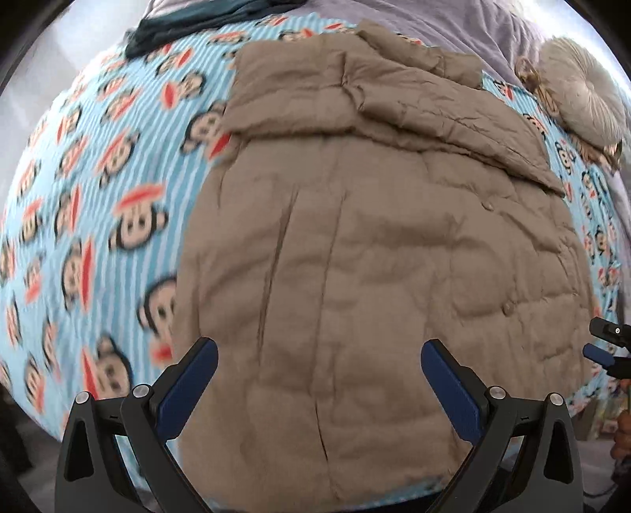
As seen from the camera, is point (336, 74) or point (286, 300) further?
point (336, 74)

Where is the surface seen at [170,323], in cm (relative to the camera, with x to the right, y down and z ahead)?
(-12.5, 4.7, 17.8)

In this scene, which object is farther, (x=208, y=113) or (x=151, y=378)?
(x=208, y=113)

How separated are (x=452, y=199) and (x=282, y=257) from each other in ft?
0.532

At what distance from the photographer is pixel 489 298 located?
17.3 centimetres

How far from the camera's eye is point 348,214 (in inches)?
7.10

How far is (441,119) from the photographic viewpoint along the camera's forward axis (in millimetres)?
210

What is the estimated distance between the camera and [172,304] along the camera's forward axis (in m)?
0.181

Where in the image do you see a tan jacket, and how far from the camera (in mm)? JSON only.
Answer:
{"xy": [375, 257], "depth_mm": 175}

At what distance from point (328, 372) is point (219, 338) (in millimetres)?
76

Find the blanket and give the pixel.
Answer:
(79, 197)

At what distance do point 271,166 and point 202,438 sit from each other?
21.5cm

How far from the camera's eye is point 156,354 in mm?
171

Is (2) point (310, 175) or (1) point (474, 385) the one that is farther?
(2) point (310, 175)

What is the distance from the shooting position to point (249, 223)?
0.563 feet

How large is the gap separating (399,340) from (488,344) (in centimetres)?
8.6

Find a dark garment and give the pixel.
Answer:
(190, 24)

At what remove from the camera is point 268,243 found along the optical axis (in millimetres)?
169

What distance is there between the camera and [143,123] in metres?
0.211

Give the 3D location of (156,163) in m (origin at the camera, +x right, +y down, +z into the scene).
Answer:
(-0.175, -0.114, 0.204)
